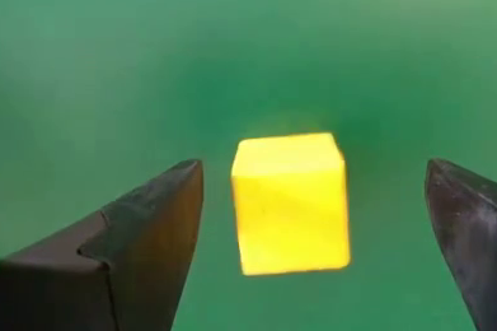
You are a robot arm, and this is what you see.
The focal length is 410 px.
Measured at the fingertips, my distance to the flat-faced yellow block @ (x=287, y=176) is 0.8 centimeters.
